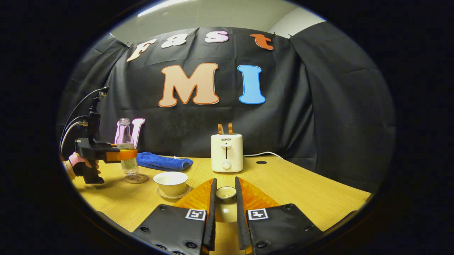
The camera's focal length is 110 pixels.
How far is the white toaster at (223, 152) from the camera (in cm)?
47.9
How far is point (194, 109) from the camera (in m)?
0.696
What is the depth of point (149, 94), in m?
0.655
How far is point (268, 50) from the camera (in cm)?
70.1
